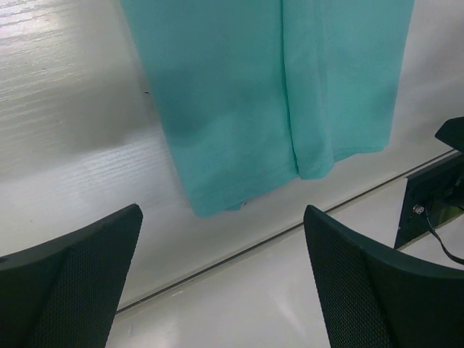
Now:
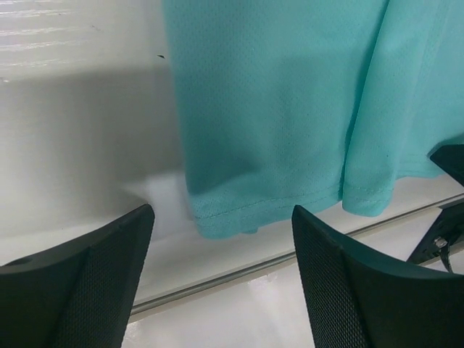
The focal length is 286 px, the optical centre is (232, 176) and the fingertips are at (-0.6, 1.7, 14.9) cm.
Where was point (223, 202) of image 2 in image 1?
[207, 186]
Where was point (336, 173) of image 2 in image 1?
[287, 153]
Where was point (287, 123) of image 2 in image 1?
[239, 122]
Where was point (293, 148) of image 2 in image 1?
[248, 138]
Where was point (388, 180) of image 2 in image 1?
[323, 147]
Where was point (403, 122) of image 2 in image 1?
[318, 105]
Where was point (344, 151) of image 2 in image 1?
[290, 135]
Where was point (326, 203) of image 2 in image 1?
[287, 177]
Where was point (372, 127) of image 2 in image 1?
[299, 113]
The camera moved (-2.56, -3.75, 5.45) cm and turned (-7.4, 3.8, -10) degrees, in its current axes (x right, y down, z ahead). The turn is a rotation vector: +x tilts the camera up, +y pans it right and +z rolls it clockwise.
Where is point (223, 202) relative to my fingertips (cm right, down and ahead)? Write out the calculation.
Match in image 1: (207, 186)
Lens distortion: small
Corrected for the turn = (207, 186) rotated by (7.4, -3.8, 10) degrees = (190, 143)
Disparity in y = 143 - 202 = -59 px
Pixels from centre = 143 - 176 = -33 px
Depth = (focal length * move down - pixels from centre * move ahead) / disparity = (286 * (-3.75) - (-33) * 5.45) / (-59) = (-1072.5 - (-179.85)) / (-59) = -892.65 / (-59) = 15.1 cm
Right of the camera = (x - centre x) * depth / focal length = (223 - 232) * 15.1 / 286 = -0.5 cm
Down from the camera = (y - centre y) * depth / focal length = (202 - 176) * 15.1 / 286 = 1.4 cm
Offset = (right, down, depth) - fingertips = (-0.5, 1.4, 15.1) - (-0.6, 1.7, 14.9) = (0.1, -0.3, 0.2) cm
Is that point where the fingertips would close? yes
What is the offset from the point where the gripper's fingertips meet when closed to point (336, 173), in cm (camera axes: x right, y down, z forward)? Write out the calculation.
Match in image 1: (287, 153)
Lens distortion: small
Corrected for the turn = (287, 153) rotated by (7.4, -3.8, 10) degrees = (275, 124)
Disparity in x = 275 - 336 = -61 px
Pixels from centre = 275 - 232 = 43 px
Depth = (focal length * move right - pixels from centre * move ahead) / disparity = (286 * (-2.56) - 43 * 5.45) / (-61) = (-732.16 - 234.35) / (-61) = -966.51 / (-61) = 15.8 cm
Right of the camera = (x - centre x) * depth / focal length = (336 - 232) * 15.8 / 286 = 5.7 cm
Down from the camera = (y - centre y) * depth / focal length = (173 - 176) * 15.8 / 286 = -0.2 cm
Offset = (right, down, depth) - fingertips = (5.7, -0.2, 15.8) - (-0.6, 1.7, 14.9) = (6.3, -1.9, 0.9) cm
Is that point where the fingertips would close? no
